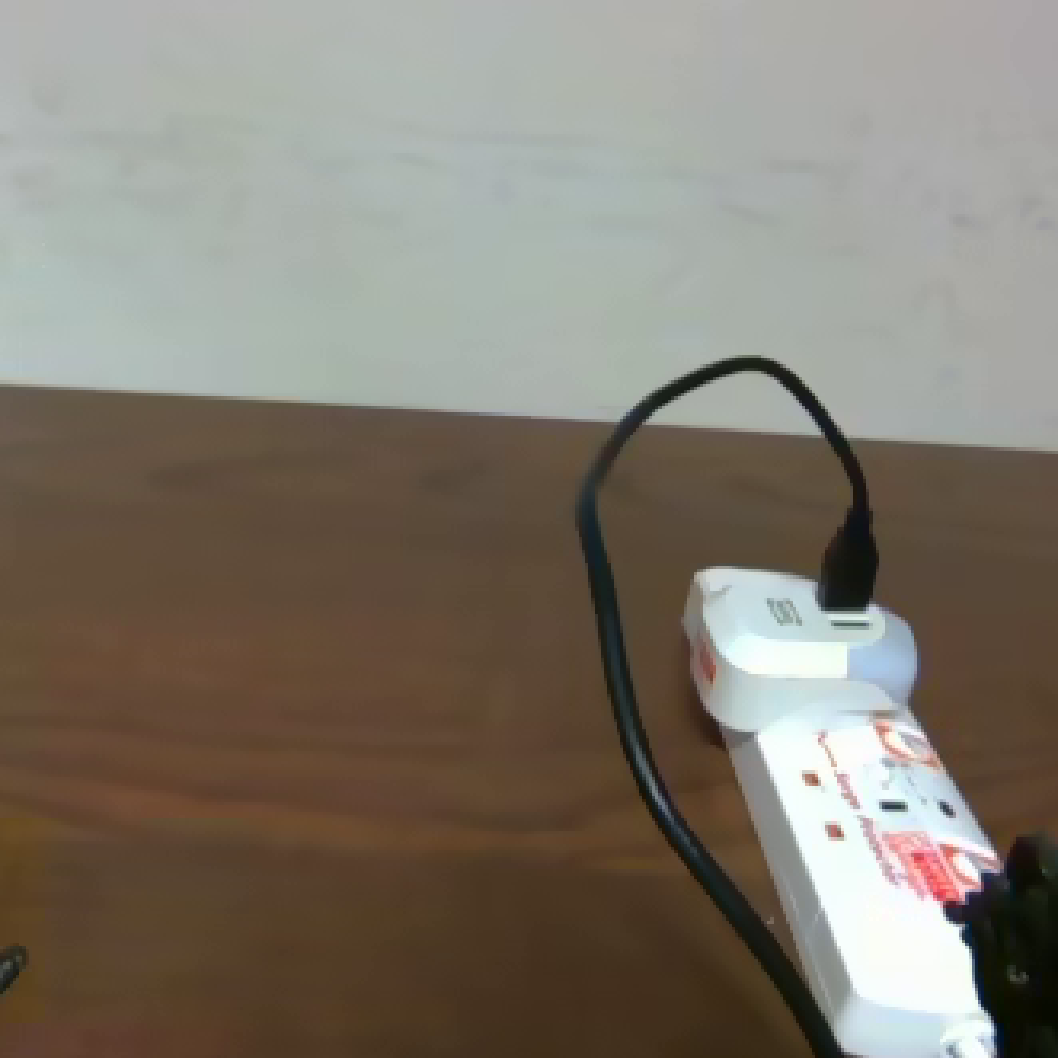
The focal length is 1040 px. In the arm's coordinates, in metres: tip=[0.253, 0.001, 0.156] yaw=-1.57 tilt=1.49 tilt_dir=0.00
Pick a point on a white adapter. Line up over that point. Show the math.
White adapter: at (877, 845)
Going straight down, the gripper lands: below the image
Gap right in the image ≈ 0.134 m
Gap up in the image ≈ 0.165 m
Image right, in the arm's axes = (cos(yaw), sin(yaw)) = (cos(-1.57), sin(-1.57)) = (0.001, -1.000)
Image up, in the arm's axes = (-sin(yaw), cos(yaw)) = (1.000, 0.001)
Move = gap right × image right + gap up × image up = 0.134 × (0.001, -1.000) + 0.165 × (1.000, 0.001) = (0.165, -0.134) m
Goal = tip + move = (0.253, 0.001) + (0.165, -0.134) = (0.418, -0.133) m
Length of the move = √(0.165² + (-0.134)²) = 0.213 m
Lined up already (within 0.02 m)? 0.213 ≥ 0.02, so no
